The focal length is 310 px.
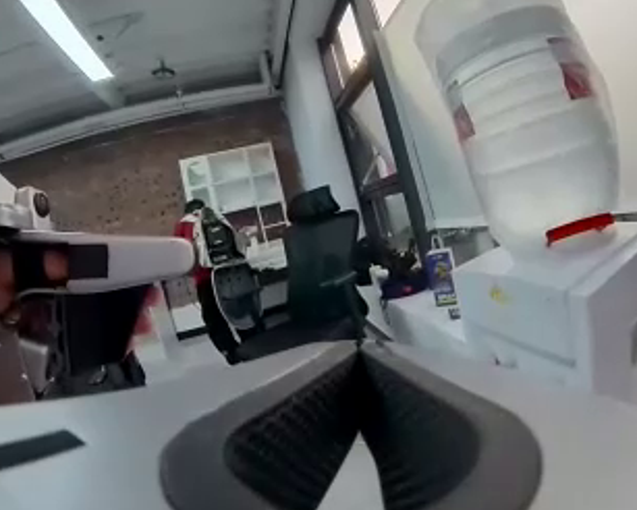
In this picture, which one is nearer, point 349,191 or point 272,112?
point 349,191

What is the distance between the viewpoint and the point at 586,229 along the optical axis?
35.6 cm

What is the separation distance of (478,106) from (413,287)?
1.565m

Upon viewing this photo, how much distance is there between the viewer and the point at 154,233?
337.3 centimetres

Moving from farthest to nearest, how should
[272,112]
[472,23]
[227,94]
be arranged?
[272,112]
[227,94]
[472,23]

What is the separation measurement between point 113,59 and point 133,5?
31.48 inches

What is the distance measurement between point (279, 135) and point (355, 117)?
128.9 centimetres

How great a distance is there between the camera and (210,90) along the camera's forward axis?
2995mm

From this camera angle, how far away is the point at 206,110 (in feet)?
10.870

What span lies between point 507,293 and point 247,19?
2.998m

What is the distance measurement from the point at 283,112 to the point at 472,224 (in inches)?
109.51

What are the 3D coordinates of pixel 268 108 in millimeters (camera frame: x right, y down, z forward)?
(-617, -1686, 3410)

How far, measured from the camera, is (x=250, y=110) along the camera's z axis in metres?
3.383

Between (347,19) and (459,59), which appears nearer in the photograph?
(459,59)

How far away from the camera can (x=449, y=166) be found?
4.774ft

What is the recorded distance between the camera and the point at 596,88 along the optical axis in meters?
0.310

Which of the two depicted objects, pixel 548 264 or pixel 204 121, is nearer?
pixel 548 264

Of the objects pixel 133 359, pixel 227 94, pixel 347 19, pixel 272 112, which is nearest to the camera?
pixel 133 359

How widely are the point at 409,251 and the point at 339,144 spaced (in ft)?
3.838

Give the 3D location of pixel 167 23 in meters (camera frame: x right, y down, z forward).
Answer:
(-1.346, -1.860, 2.092)

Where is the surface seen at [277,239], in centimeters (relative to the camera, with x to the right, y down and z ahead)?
(-45.2, -16.3, 344.5)

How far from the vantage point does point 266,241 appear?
11.239 ft

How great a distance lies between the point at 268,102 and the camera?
11.178ft
